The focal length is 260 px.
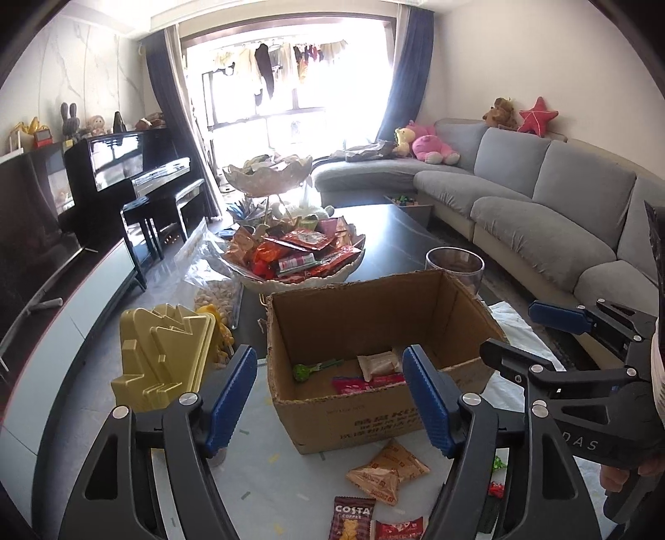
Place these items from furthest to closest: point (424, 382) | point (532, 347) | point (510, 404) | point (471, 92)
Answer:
point (471, 92)
point (532, 347)
point (510, 404)
point (424, 382)

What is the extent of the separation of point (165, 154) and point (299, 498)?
2.77 metres

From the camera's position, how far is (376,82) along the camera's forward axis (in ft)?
8.43

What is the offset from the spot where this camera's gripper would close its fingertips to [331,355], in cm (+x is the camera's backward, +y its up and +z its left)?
(-23.6, -7.3, -0.2)

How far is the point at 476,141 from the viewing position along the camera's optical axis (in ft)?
5.39

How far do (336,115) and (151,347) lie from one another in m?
4.20

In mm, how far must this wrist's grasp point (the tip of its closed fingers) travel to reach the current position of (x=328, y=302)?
179

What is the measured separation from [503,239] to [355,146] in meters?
1.61

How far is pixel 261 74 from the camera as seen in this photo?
2164mm

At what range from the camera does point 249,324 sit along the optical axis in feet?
1.58

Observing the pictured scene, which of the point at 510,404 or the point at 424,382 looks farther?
the point at 510,404

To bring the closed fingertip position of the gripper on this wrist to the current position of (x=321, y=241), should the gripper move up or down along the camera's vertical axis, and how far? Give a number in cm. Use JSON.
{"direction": "up", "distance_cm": 11.6}

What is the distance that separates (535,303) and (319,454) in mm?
286

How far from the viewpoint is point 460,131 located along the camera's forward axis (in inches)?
71.78

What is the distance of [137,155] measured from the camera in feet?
4.80

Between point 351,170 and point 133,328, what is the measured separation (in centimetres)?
175.3

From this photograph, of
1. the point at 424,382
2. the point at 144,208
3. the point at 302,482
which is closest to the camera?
the point at 424,382

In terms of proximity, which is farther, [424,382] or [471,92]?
[471,92]

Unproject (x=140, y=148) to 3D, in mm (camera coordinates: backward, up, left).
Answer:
(-1490, 1127, 1595)

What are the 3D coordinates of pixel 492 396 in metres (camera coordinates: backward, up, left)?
(-0.296, -0.170, -0.242)

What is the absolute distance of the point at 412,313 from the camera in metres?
0.35

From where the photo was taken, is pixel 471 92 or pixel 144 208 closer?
pixel 144 208

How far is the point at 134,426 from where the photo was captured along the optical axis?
61 millimetres

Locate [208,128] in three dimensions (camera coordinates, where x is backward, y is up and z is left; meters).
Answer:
(-3.129, 2.407, 1.880)

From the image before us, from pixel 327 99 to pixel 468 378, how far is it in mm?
4222

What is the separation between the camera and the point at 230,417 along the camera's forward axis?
0.08 meters

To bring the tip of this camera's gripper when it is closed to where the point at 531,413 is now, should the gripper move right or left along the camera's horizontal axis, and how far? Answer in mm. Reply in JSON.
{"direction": "right", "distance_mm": 78}
